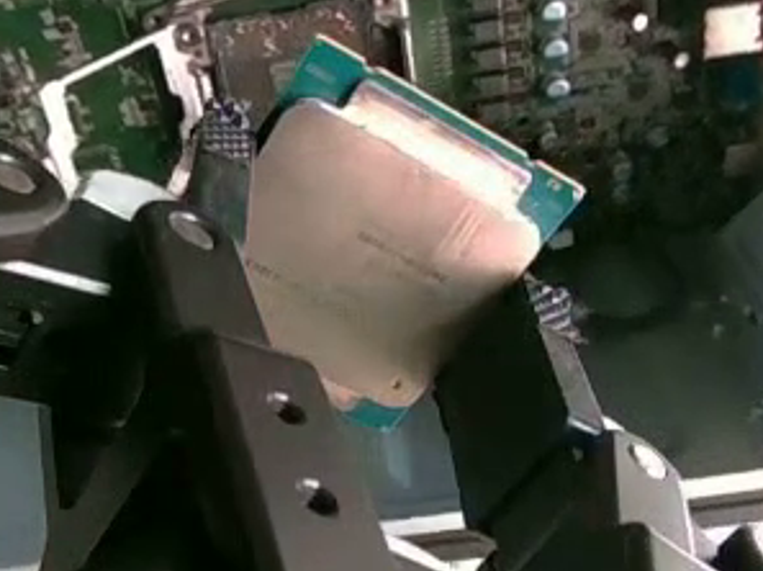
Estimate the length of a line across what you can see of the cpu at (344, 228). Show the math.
Real span ≈ 3.7 cm
Edge pixels: (249, 172), (477, 307)
Span in the image = √((477 - 249)² + (307 - 172)²) = 265 px
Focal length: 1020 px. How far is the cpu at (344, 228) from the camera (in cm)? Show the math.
Distance from the camera = focal length × real span / span in the image = 1020 × 3.7 / 265 = 14.2 cm
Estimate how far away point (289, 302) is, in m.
0.15
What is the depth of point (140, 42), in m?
0.34
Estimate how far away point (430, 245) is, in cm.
14.0
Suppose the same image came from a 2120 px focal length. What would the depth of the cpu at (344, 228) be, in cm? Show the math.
Distance from the camera = focal length × real span / span in the image = 2120 × 3.7 / 265 = 29.6 cm
